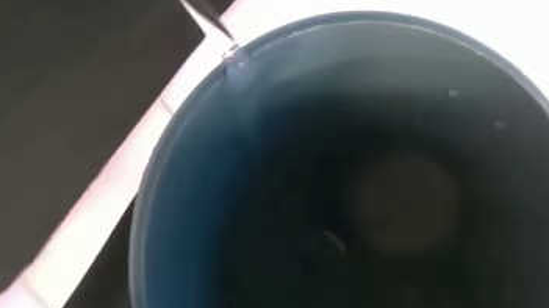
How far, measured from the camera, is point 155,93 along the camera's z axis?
1.653ft

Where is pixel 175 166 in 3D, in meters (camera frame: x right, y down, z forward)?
(-0.015, 0.002, 0.080)

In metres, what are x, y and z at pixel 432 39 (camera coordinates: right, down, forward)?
(0.025, -0.018, 0.079)

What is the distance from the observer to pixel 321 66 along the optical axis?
91 mm

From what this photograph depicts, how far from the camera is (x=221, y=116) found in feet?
0.288

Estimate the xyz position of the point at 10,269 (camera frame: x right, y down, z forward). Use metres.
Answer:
(-0.317, 0.140, 0.619)

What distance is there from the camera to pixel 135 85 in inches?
18.32

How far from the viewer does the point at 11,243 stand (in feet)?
1.834

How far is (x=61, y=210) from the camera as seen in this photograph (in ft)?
1.935

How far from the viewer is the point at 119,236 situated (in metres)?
0.099

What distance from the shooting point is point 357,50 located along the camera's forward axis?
0.286 feet

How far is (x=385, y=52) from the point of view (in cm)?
8.6
